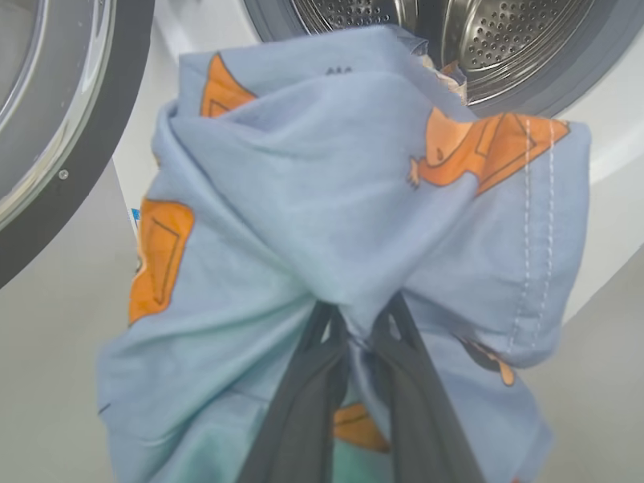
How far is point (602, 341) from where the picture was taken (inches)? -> around 24.5 in
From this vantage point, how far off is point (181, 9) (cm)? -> around 34.0 cm
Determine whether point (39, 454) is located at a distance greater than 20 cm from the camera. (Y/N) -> Y
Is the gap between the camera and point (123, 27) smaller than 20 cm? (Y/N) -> N
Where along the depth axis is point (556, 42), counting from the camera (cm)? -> around 31.8 cm
